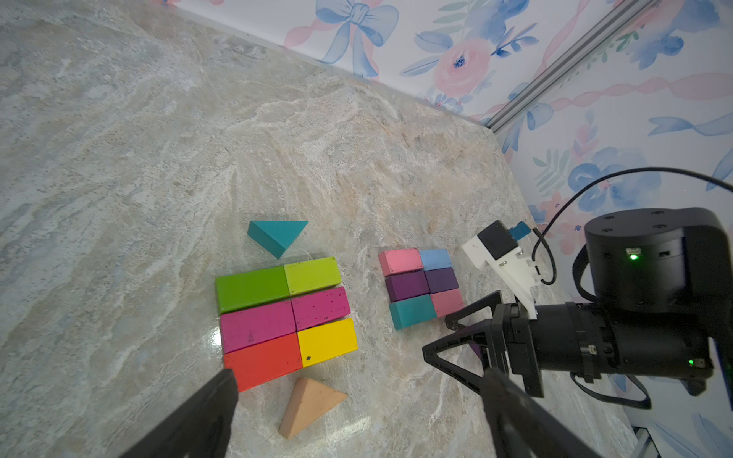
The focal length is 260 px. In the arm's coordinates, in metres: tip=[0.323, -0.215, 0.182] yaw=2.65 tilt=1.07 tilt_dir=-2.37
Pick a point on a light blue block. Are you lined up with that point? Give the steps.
Light blue block: pixel (436, 260)
Where the gripper would land if lowered vertically: (266, 385)
Offset right in the image ≈ 0.211 m
Offset up in the image ≈ 0.150 m
Image right, in the arm's axes = (cos(yaw), sin(yaw)) = (cos(2.65), sin(2.65)) = (-0.882, 0.472)
Image up, in the arm's axes = (-sin(yaw), cos(yaw)) = (-0.472, -0.882)
Move = offset right × image right + offset up × image up = 0.211 × (-0.882, 0.472) + 0.150 × (-0.472, -0.882) = (-0.257, -0.033) m
Target = tip + move = (0.323, -0.215) + (-0.257, -0.033) = (0.066, -0.248) m
Distance to move = √((-0.257)² + (-0.033)²) = 0.259 m
Lined up (within 0.02 m)? 0.259 ≥ 0.02, so no
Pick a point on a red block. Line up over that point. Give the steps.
Red block: pixel (268, 360)
Where the gripper would land if lowered vertically: (266, 385)
Offset right in the image ≈ -0.004 m
Offset up in the image ≈ 0.017 m
Image right, in the arm's axes = (cos(yaw), sin(yaw)) = (cos(2.65), sin(2.65)) = (-0.882, 0.472)
Image up, in the arm's axes = (-sin(yaw), cos(yaw)) = (-0.472, -0.882)
Move = offset right × image right + offset up × image up = -0.004 × (-0.882, 0.472) + 0.017 × (-0.472, -0.882) = (-0.004, -0.017) m
Target = tip + move = (0.323, -0.215) + (-0.004, -0.017) = (0.319, -0.232) m
Distance to move = √((-0.004)² + (-0.017)²) = 0.017 m
Lined up before moving (within 0.02 m)? 0.017 < 0.02, so yes
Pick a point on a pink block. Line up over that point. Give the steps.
Pink block: pixel (255, 325)
Where the gripper would land if lowered vertically: (266, 385)
Offset right in the image ≈ -0.019 m
Offset up in the image ≈ 0.042 m
Image right, in the arm's axes = (cos(yaw), sin(yaw)) = (cos(2.65), sin(2.65)) = (-0.882, 0.472)
Image up, in the arm's axes = (-sin(yaw), cos(yaw)) = (-0.472, -0.882)
Move = offset right × image right + offset up × image up = -0.019 × (-0.882, 0.472) + 0.042 × (-0.472, -0.882) = (-0.003, -0.046) m
Target = tip + move = (0.323, -0.215) + (-0.003, -0.046) = (0.320, -0.261) m
Distance to move = √((-0.003)² + (-0.046)²) = 0.046 m
Lined up before moving (within 0.02 m)? 0.046 ≥ 0.02, so no
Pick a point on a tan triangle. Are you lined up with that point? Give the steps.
Tan triangle: pixel (314, 398)
Where the gripper would land if lowered vertically: (266, 385)
Offset right in the image ≈ 0.035 m
Offset up in the image ≈ -0.010 m
Image right, in the arm's axes = (cos(yaw), sin(yaw)) = (cos(2.65), sin(2.65)) = (-0.882, 0.472)
Image up, in the arm's axes = (-sin(yaw), cos(yaw)) = (-0.472, -0.882)
Move = offset right × image right + offset up × image up = 0.035 × (-0.882, 0.472) + (-0.010) × (-0.472, -0.882) = (-0.026, 0.025) m
Target = tip + move = (0.323, -0.215) + (-0.026, 0.025) = (0.297, -0.190) m
Distance to move = √((-0.026)² + 0.025²) = 0.036 m
Lined up (within 0.02 m)? 0.036 ≥ 0.02, so no
